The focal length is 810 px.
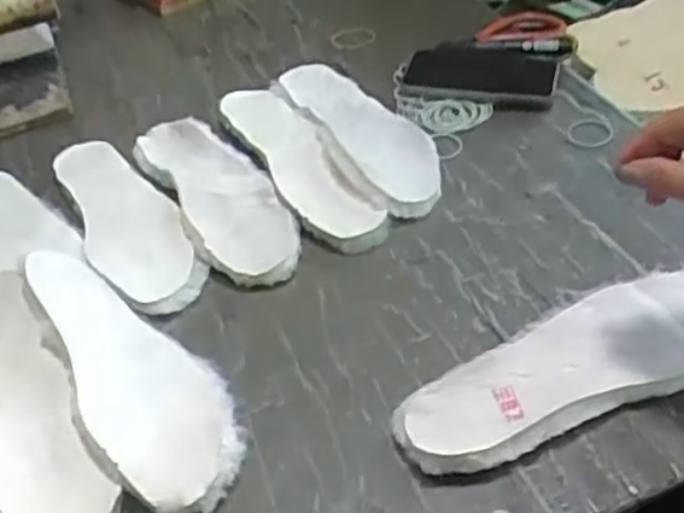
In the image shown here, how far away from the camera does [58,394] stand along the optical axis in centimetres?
59.7

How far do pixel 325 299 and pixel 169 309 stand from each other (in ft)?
0.42

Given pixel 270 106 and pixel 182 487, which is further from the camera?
pixel 270 106

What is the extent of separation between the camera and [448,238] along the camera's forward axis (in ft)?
2.32

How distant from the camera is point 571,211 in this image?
2.279 feet

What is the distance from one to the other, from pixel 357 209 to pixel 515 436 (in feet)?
0.84

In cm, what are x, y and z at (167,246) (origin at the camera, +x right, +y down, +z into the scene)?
(-15.5, -0.9, 71.7)

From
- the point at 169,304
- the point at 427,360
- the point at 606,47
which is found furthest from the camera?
the point at 606,47

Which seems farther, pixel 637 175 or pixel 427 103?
pixel 427 103

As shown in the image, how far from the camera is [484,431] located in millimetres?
529

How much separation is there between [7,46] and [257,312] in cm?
55.3

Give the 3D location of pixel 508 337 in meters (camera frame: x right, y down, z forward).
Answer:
(0.124, 0.060, 0.603)

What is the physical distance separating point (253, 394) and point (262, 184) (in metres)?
0.23

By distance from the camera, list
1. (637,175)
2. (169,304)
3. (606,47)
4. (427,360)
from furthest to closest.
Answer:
(606,47) > (169,304) > (427,360) > (637,175)

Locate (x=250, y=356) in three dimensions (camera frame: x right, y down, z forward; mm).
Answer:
(-70, 76, 617)

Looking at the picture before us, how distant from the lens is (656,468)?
0.52 meters

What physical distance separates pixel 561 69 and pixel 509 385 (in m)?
0.41

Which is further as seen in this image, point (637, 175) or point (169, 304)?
point (169, 304)

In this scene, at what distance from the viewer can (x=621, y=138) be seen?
2.499 ft

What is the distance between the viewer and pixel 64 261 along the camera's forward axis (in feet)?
2.24

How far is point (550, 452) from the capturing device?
1.744ft

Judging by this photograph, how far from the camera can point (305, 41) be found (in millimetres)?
949

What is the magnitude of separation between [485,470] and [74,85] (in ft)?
2.34
